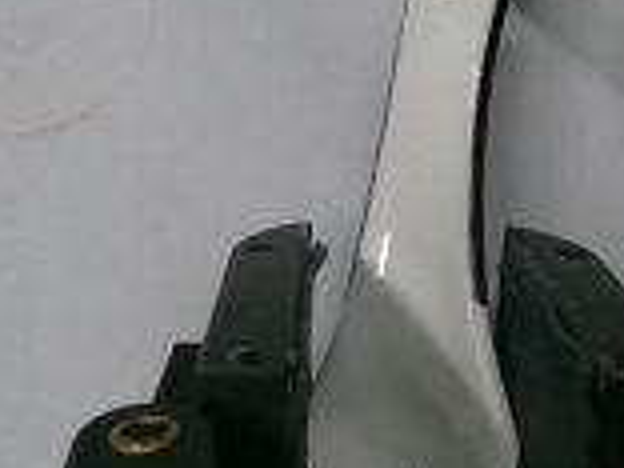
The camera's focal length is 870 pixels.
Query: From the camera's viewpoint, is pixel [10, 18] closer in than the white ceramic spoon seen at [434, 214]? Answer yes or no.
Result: No
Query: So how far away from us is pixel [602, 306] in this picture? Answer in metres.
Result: 0.077 metres.
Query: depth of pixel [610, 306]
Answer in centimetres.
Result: It's about 7.7 centimetres away.
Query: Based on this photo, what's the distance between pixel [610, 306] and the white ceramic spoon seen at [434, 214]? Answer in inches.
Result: I'd say 0.9 inches.
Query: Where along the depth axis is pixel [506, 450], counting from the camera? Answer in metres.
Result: 0.085 metres, roughly.
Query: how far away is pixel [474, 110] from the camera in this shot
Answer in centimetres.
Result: Approximately 9.8 centimetres.
